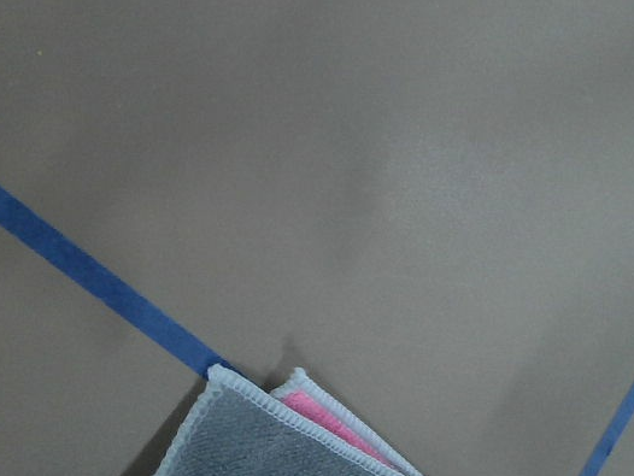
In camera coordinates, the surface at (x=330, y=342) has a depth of 22.9 cm.
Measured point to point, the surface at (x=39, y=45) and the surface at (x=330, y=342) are 15.4 cm apart.
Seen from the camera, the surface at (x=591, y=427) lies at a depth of 27.9 cm.
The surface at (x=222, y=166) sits 21.0 cm from the camera.
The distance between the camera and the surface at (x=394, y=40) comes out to 23.2 cm.
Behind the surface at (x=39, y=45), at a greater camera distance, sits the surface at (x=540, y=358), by 8.1 cm.
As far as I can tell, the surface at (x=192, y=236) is 20.7 cm from the camera.
